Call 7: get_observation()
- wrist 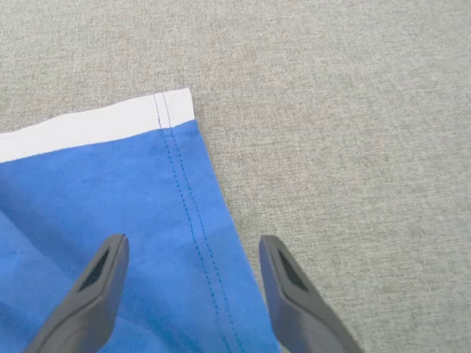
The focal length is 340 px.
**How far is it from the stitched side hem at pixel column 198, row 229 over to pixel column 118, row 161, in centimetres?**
5.5 centimeters.

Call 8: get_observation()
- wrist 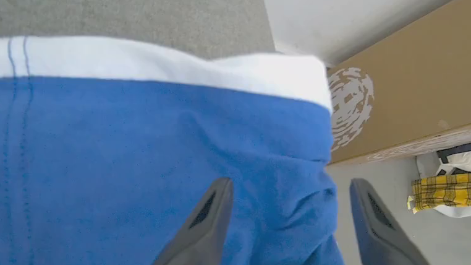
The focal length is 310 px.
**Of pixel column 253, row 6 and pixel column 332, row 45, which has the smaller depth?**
Pixel column 253, row 6.

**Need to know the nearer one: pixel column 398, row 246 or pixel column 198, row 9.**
Pixel column 398, row 246.

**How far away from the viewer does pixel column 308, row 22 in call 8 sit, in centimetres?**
58.5 centimeters.

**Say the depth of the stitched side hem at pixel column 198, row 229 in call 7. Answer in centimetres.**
14.9 centimeters.

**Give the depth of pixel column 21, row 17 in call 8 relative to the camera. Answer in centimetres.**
16.6 centimeters.

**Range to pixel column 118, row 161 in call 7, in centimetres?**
16.7 centimeters.

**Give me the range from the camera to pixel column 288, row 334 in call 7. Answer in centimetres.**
8.0 centimeters.

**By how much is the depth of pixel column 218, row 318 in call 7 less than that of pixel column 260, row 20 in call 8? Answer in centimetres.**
16.1 centimeters.

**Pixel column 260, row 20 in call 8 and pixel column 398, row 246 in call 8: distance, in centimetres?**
25.5 centimeters.

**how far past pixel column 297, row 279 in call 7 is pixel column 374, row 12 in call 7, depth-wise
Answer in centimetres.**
15.4 centimeters.

